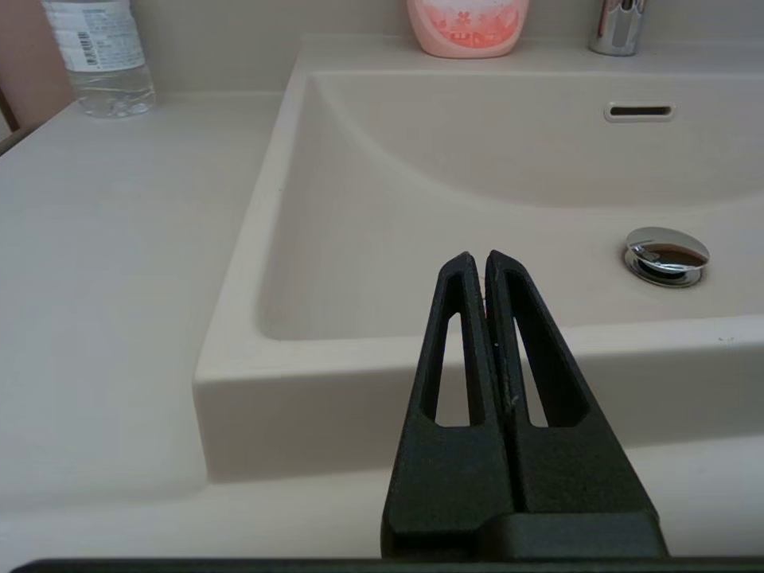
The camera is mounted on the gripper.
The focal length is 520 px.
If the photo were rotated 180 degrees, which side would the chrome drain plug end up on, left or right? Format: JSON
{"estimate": "left"}

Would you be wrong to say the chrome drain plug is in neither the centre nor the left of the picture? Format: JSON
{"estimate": "no"}

